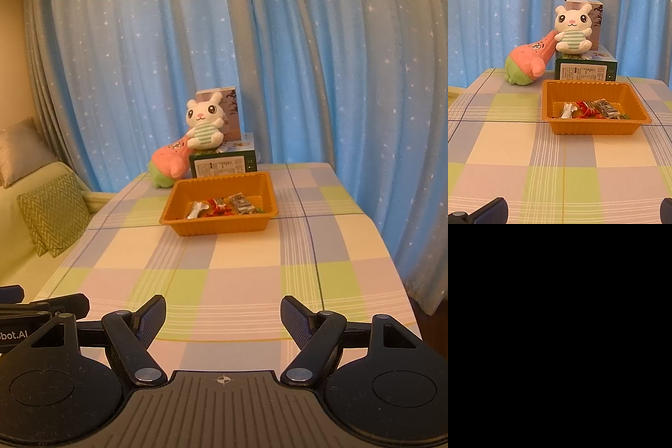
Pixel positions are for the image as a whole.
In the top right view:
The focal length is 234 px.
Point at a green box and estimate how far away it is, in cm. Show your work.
Position in the image: (586, 72)
Edge pixels: (555, 61), (617, 63)
Size in pixels = √((617 - 555)² + (63 - 61)²) = 62 px
True size ≈ 20.2 cm
Distance from the camera = focal length · true size / size in pixels = 234 · 20.2 / 62 = 76.2 cm
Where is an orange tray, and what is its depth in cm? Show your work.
Position in the image: (595, 130)
Edge pixels: (541, 107), (645, 108)
Size in pixels = √((645 - 541)² + (108 - 107)²) = 104 px
True size ≈ 27.4 cm
Distance from the camera = focal length · true size / size in pixels = 234 · 27.4 / 104 = 61.6 cm
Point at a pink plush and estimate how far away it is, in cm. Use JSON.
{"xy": [528, 62], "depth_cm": 75.5}
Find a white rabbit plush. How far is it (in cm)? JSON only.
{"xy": [573, 29], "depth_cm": 69.6}
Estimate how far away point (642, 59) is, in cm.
104.8
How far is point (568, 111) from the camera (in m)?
0.634
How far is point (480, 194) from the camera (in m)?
0.411
